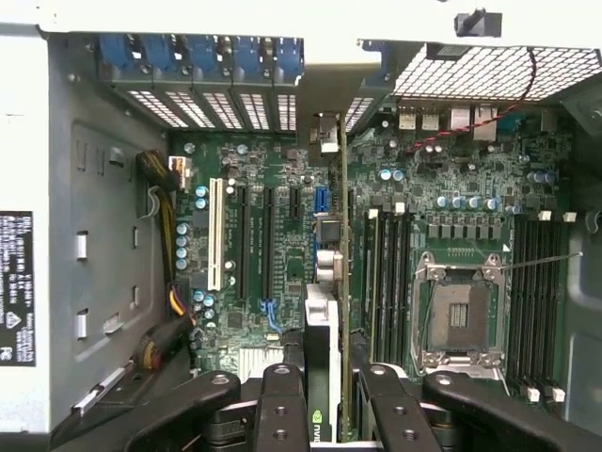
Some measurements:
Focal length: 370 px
Prompt: Estimate depth: the surface at (263,158).
Response: 29.4 cm

Prompt: how far past the gpu @ (323,347) is the white case wall @ (23,113), depth-wise
Response: 2.1 cm

Prompt: Checking: how far is the surface at (256,78) from my camera right now?
Response: 18.5 cm

Prompt: i need the depth for the surface at (515,134)
Response: 29.8 cm

